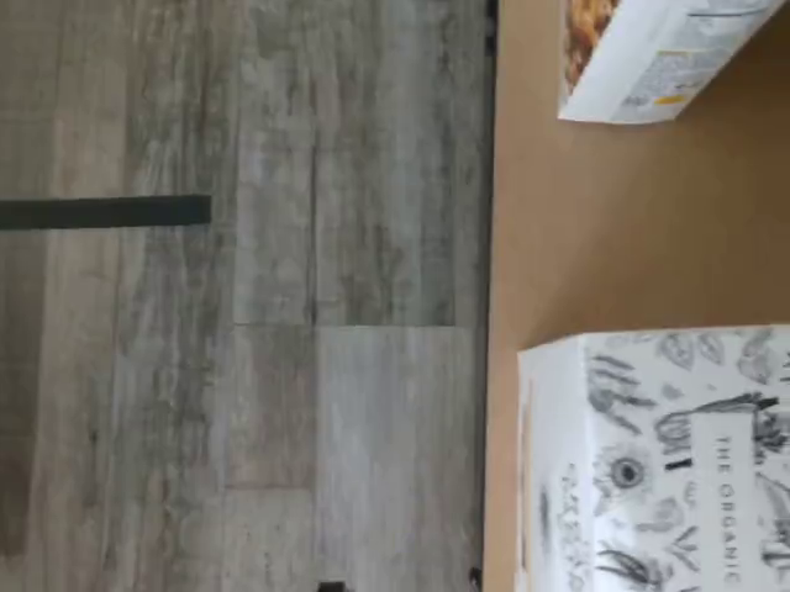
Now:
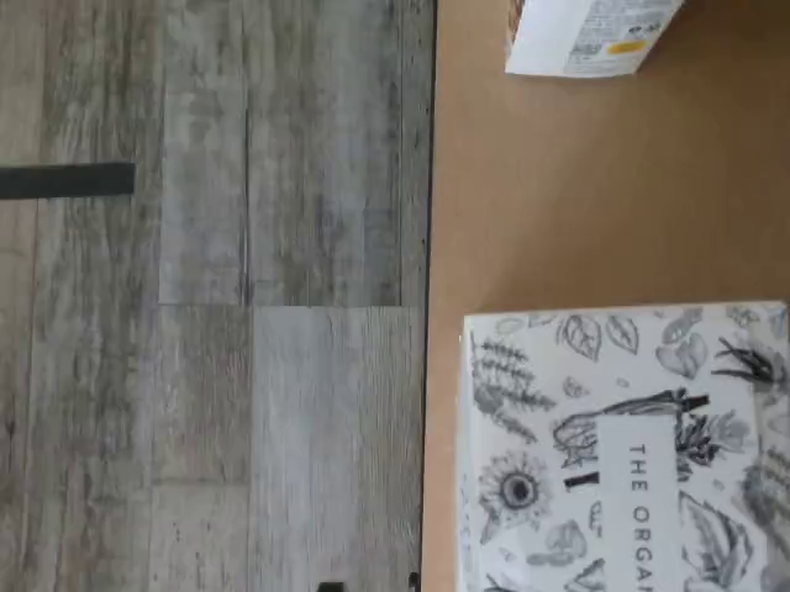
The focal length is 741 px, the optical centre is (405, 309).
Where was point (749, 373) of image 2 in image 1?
out of view
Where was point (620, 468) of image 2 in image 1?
[709, 454]
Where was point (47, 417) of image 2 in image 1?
[129, 426]
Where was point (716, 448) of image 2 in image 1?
[785, 438]
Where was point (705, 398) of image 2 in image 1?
[776, 400]
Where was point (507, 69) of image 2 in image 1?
[560, 116]
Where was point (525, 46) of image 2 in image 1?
[581, 96]
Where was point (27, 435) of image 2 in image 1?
[110, 444]
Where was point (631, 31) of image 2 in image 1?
[677, 87]
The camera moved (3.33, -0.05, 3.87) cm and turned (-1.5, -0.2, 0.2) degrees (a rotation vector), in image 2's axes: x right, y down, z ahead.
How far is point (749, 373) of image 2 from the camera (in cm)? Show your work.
Match in image 1: out of view, so can't triangulate
Depth by eye: about 14.4 cm
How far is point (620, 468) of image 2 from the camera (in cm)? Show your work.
Match in image 1: (709, 454)
Lens distortion: small
With the camera's turn undone = (709, 454) rotated by (1.5, 0.2, -0.2) degrees = (711, 433)
Disparity in x = 711 - 620 = 91 px
Pixels from centre = 711 - 405 = 306 px
Depth = (focal length * move right - pixels from centre * move ahead) / disparity = (741 * 3.33 - 306 * 3.87) / 91 = (2467.53 - 1184.22) / 91 = 1283.31 / 91 = 14.1 cm
